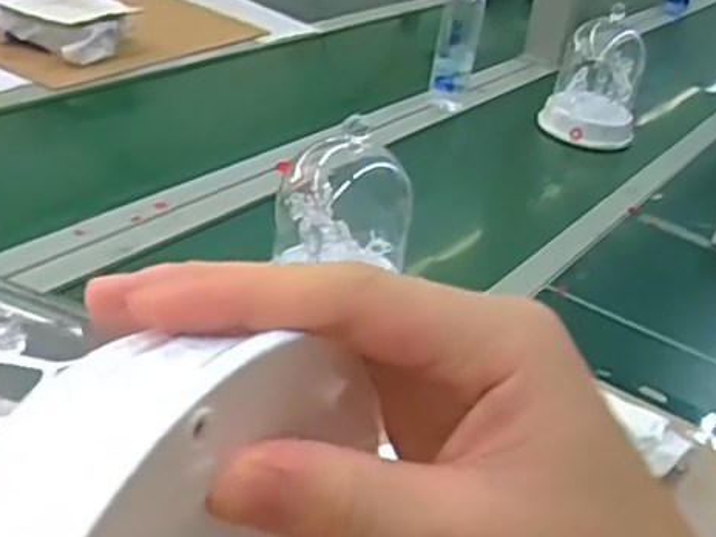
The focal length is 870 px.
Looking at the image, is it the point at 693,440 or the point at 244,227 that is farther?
the point at 244,227

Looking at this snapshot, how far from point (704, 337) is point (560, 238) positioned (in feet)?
0.789

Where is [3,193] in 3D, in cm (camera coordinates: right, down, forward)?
(-49.7, -10.5, 128.6)

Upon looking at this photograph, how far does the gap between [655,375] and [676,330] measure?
0.274 metres

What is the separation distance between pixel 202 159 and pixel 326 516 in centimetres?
132.2

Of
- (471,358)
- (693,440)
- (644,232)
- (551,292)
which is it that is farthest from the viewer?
(644,232)

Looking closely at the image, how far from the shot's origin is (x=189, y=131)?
144.0 cm

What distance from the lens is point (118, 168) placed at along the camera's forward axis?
4.540 feet

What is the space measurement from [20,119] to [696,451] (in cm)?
101.0

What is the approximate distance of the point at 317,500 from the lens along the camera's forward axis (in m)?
0.183

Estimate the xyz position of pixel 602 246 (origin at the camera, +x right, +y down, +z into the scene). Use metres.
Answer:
(0.346, -0.032, 1.209)

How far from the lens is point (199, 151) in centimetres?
146.0

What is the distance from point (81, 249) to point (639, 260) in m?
0.723

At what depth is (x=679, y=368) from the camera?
0.909m

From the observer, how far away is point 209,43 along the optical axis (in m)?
1.561

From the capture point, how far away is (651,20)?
248.9 centimetres

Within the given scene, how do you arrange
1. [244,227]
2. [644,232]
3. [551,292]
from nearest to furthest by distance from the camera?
[244,227]
[551,292]
[644,232]

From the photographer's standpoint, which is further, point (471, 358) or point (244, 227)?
point (244, 227)

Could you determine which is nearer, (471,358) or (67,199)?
(471,358)

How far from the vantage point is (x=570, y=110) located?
1416 millimetres

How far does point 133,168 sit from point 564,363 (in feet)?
4.128

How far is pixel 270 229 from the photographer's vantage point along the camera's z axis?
33.32 inches

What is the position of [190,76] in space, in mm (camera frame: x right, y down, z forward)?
(-264, -305, 1426)
